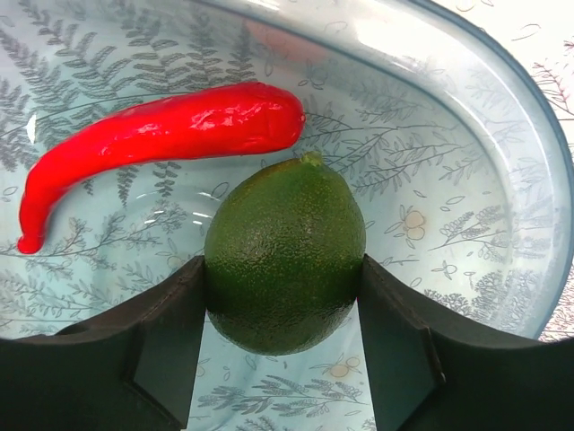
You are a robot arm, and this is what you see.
The surface at (170, 41) appears at a camera distance of 15.1 centimeters.
From the surface at (375, 147) to the surface at (170, 41) it is 10.3 centimeters.
From where the picture was taken, the surface at (210, 273) is about 13.2 centimeters away.
The surface at (210, 273) and the surface at (150, 364) are 5.2 centimeters apart.
